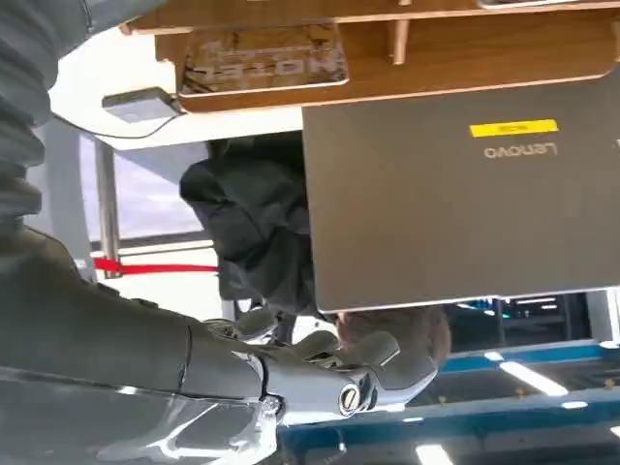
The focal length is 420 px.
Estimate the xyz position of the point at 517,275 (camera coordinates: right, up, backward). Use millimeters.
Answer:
(150, -31, -296)

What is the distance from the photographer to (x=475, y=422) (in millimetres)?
3683

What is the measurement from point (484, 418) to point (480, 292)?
4021mm

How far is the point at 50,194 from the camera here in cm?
157.4

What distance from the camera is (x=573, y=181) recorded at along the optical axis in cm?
32.8

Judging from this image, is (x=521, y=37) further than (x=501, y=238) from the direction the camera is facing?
No

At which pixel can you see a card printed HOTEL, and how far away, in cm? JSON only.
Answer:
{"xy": [263, 58], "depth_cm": 14.5}

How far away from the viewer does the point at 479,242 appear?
0.310 metres

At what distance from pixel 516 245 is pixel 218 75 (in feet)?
0.843

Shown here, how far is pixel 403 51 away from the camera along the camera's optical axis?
0.566ft

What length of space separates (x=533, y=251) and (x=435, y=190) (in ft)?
0.281

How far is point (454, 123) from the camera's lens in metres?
0.359

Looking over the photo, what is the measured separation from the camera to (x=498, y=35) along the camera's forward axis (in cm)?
18.4

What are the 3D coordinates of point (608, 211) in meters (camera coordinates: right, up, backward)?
(0.233, 0.016, -0.315)

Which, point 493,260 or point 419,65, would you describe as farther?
point 493,260

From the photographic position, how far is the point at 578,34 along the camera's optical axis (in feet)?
0.599

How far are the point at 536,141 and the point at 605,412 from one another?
4.516 meters

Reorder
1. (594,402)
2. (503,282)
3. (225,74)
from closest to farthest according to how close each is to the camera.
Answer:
1. (225,74)
2. (503,282)
3. (594,402)

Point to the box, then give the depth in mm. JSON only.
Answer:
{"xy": [495, 48], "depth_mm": 182}
